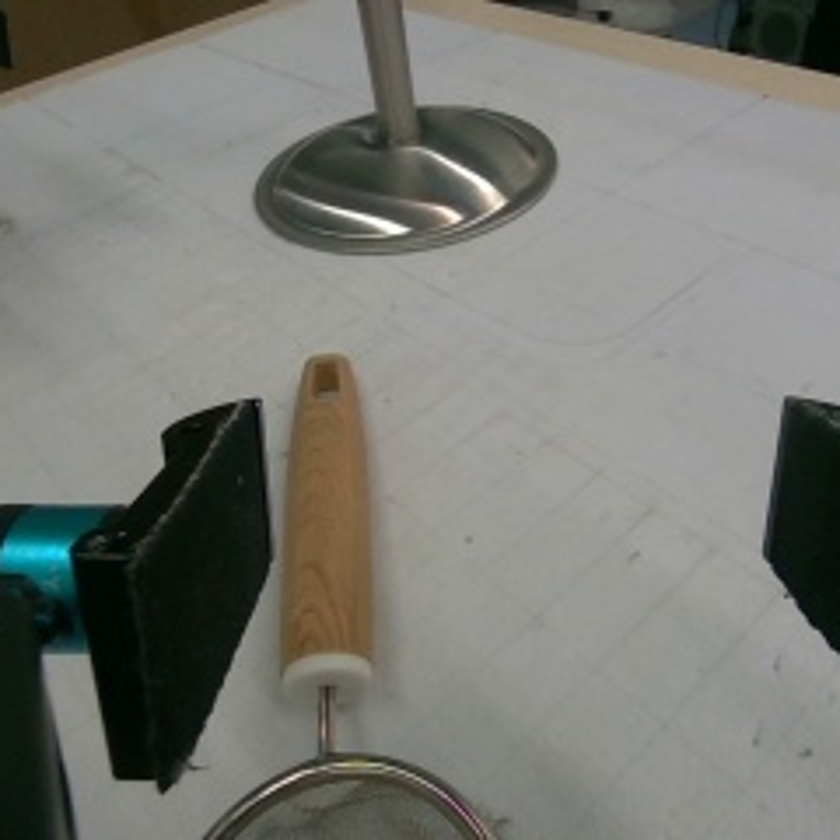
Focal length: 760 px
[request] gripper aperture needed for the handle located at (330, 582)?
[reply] 2.1 centimeters
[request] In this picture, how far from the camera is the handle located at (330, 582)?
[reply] 18.3 centimeters
